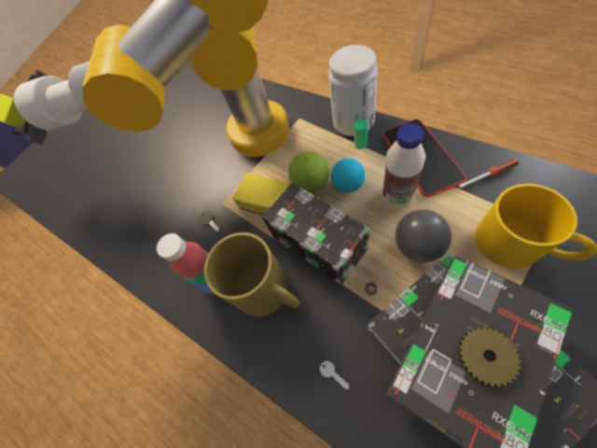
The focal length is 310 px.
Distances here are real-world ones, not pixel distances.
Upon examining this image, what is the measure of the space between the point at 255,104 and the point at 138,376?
1305mm

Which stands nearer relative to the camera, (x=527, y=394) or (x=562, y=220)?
(x=527, y=394)

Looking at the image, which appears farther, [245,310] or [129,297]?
[129,297]

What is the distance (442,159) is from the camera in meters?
0.515

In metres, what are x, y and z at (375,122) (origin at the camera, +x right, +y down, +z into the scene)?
(0.146, -0.192, 0.588)

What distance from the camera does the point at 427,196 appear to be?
493 mm

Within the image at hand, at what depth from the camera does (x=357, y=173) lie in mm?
482

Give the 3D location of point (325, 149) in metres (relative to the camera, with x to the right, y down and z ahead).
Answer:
(0.049, -0.138, 0.577)

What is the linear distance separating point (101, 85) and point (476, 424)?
556 millimetres

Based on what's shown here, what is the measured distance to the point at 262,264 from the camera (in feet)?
1.607

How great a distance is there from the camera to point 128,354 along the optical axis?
136.4 centimetres

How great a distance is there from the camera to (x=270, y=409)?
1.172m

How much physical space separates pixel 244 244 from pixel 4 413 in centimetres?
169.7

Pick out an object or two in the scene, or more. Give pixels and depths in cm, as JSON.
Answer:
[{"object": "mug", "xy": [531, 223], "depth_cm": 44.2}, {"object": "box", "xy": [317, 232], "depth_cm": 42.0}, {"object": "ball", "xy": [347, 175], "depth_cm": 48.1}, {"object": "bottle", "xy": [403, 167], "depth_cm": 40.6}]

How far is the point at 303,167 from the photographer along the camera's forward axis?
1.603ft

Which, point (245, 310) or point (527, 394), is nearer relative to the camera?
point (527, 394)

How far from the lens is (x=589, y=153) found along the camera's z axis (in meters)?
1.421

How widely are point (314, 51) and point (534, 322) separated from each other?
2174 millimetres
